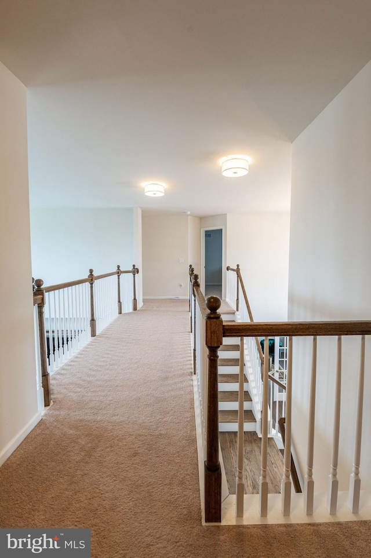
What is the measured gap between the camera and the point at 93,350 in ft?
11.7

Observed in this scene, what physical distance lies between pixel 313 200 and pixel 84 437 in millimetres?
2578

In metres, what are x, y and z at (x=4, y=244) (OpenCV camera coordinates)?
(-1.10, -0.21, 1.61)

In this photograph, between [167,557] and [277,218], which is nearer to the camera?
[167,557]

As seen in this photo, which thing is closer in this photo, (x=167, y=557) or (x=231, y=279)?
(x=167, y=557)

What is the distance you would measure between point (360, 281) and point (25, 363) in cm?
227

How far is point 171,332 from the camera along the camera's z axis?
14.5ft

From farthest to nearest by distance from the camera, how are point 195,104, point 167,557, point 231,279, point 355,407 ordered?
point 231,279
point 195,104
point 355,407
point 167,557

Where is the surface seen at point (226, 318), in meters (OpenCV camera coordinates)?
(0.86, 0.83, 5.59)

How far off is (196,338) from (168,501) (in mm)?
1524

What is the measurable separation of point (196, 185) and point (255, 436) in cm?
394

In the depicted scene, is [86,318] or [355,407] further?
[86,318]

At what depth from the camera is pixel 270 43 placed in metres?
1.44

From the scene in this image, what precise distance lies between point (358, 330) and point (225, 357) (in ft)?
12.8

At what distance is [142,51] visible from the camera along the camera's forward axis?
151 centimetres

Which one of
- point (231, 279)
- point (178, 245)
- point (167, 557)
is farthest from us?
point (178, 245)

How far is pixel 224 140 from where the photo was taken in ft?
8.76

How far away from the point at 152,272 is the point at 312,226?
5.86m

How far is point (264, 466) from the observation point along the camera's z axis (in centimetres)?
123

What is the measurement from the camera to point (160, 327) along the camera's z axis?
4.75m

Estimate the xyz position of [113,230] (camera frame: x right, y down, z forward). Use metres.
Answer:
(-1.87, -1.26, 6.89)

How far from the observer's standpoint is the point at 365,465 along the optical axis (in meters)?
1.57

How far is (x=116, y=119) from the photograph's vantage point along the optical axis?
89.5 inches
